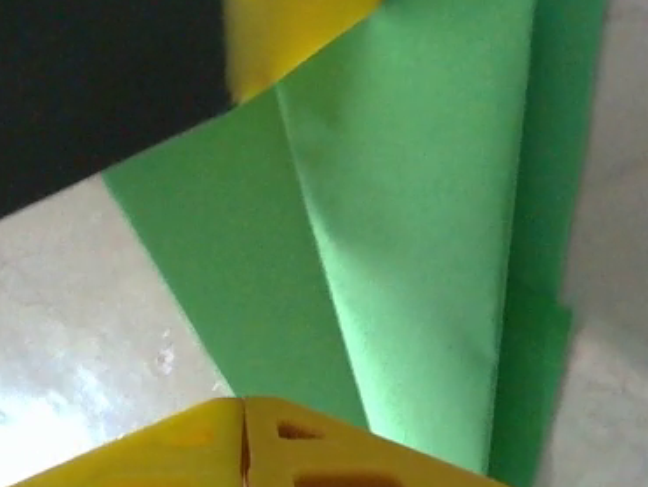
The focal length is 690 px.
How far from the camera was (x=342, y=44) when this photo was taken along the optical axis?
0.369 ft

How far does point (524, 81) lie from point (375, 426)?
0.071 meters

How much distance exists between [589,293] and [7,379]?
0.182m

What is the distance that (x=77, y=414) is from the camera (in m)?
0.198

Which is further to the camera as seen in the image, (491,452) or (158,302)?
(158,302)

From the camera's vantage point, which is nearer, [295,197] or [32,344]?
[295,197]

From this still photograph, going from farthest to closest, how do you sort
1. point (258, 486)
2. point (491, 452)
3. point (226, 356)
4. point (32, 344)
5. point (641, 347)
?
point (32, 344) > point (226, 356) > point (491, 452) > point (641, 347) > point (258, 486)

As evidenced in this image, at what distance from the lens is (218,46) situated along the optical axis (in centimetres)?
7.5

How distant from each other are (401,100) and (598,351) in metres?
0.048

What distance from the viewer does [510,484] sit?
0.410 ft

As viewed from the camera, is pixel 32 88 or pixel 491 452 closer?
pixel 32 88

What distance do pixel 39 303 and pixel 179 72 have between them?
13.9 cm

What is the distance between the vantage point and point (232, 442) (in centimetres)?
7.8

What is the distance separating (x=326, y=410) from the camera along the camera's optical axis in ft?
0.471

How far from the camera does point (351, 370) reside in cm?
13.7

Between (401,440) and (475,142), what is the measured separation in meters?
0.059

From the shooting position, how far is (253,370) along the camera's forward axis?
0.151 meters

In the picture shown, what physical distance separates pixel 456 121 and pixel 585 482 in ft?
0.197

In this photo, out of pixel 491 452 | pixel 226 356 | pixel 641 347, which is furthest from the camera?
pixel 226 356

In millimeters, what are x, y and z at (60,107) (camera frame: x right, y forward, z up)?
(-29, 71, 15)

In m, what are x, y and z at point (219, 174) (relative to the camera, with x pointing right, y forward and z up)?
(-0.021, 0.138, 0.014)

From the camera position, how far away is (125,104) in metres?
0.073

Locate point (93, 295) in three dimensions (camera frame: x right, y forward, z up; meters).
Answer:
(-0.060, 0.175, -0.014)
